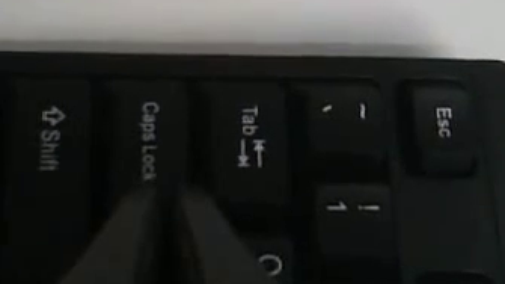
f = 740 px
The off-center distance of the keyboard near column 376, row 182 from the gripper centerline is 41 mm to the right.
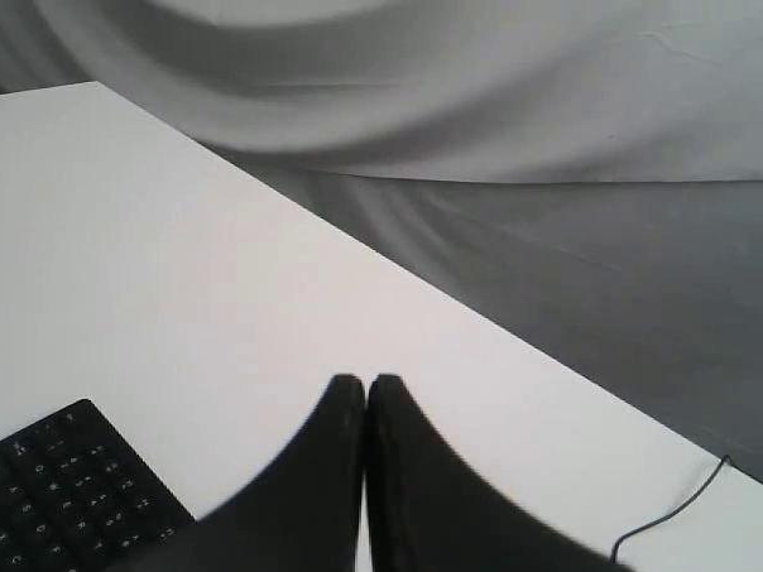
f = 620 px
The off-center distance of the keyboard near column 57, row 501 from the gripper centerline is 196 mm to the left.
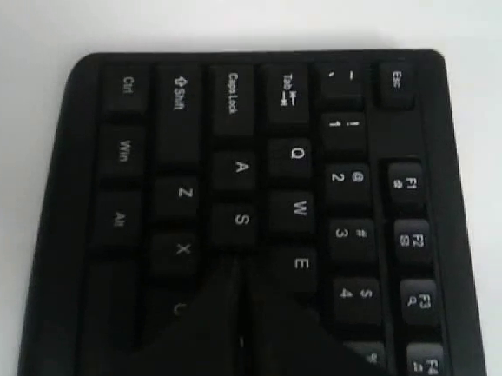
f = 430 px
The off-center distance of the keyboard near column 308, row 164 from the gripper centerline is 23 mm to the right.
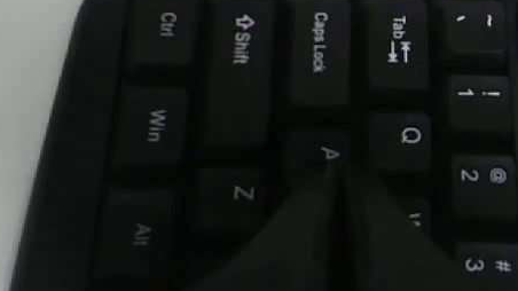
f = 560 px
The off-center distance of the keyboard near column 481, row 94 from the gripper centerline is 34 mm to the right.
